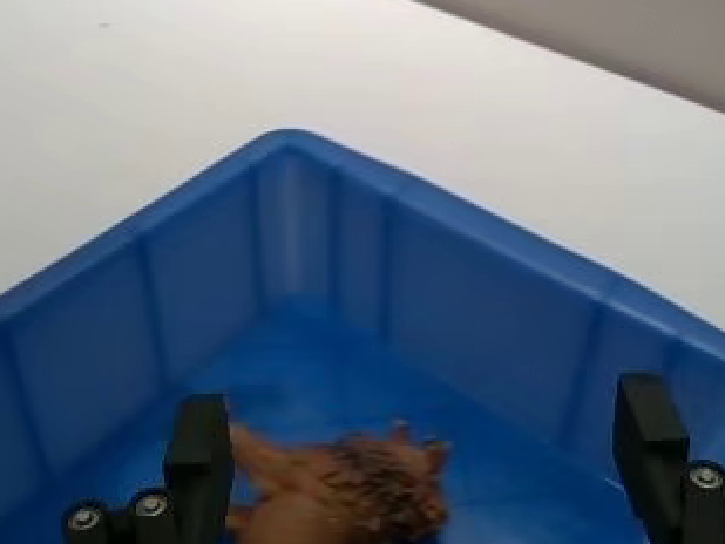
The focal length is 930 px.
<question>Find the distance between the box at (423, 214) and point (632, 179).</question>
<answer>16.5 cm</answer>
<question>How far off is the doll at (329, 505) from whoever took this picture?</question>
<answer>25.3 cm</answer>
<question>how far away is the box at (423, 214) from the camera in this shot</question>
<answer>28.6 cm</answer>
<question>how far is the doll at (329, 505) from point (472, 87) in real life</question>
<answer>27.1 cm</answer>
<question>Tell me how far into the scene point (261, 512) sits, measured from the camera.</question>
<answer>25.5 cm</answer>
<question>Which object has the greater depth, point (472, 87) or point (472, 460)?</question>
<answer>Point (472, 87)</answer>
<question>Check: point (301, 343) nearer than 20 cm to camera?</question>
<answer>No</answer>
